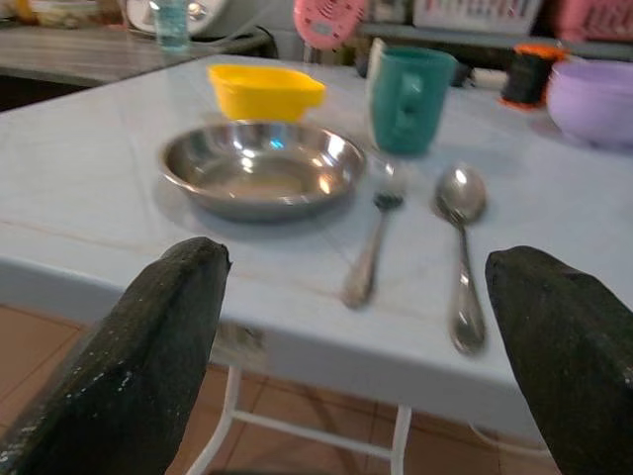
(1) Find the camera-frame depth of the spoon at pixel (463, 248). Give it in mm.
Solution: 270 mm
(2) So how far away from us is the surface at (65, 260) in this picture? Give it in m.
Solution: 0.233 m
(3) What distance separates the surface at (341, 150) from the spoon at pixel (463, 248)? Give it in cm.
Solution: 13.8 cm
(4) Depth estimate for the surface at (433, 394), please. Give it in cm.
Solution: 19.1 cm
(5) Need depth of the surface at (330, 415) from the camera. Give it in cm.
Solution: 93.1 cm
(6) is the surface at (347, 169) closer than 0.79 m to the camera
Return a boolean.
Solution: True
